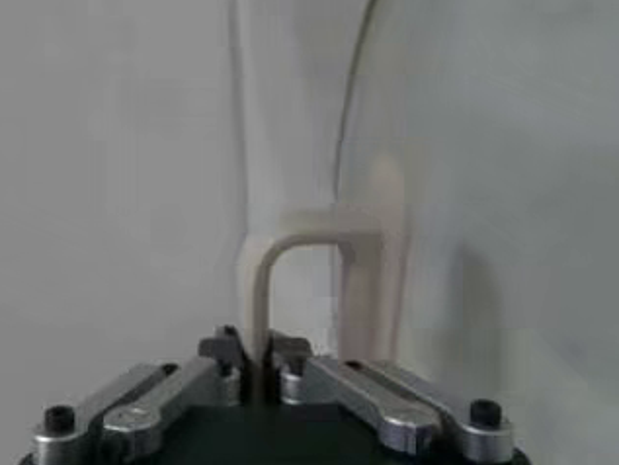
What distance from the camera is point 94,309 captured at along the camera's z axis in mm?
589

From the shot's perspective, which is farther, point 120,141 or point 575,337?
point 120,141

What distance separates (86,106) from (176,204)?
12.1 cm

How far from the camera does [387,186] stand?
0.301 metres

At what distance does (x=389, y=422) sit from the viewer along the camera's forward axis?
164mm

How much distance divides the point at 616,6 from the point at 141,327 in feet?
1.725

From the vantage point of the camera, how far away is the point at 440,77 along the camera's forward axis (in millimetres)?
243

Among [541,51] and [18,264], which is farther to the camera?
[18,264]

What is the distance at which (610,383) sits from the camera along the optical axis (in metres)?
0.184

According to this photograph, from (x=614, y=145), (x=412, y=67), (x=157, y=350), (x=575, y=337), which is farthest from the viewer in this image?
(x=157, y=350)

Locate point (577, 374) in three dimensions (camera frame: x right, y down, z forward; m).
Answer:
(0.074, 0.040, 0.196)

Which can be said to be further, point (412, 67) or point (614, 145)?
point (412, 67)

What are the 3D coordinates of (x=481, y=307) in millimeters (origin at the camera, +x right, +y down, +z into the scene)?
(59, 26, 239)

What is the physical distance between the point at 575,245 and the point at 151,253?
1.509 feet

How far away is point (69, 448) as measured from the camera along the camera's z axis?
14.6cm

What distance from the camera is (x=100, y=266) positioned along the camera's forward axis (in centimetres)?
57.9

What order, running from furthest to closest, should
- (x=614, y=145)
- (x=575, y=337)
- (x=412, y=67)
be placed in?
1. (x=412, y=67)
2. (x=575, y=337)
3. (x=614, y=145)

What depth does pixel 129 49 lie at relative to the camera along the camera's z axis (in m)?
0.533

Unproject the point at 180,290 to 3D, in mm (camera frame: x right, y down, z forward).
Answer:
(-125, 55, 611)

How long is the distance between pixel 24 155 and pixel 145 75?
0.417ft

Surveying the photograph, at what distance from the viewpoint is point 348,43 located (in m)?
0.318

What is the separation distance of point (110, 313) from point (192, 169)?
0.158 m

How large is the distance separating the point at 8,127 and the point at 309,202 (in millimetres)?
286
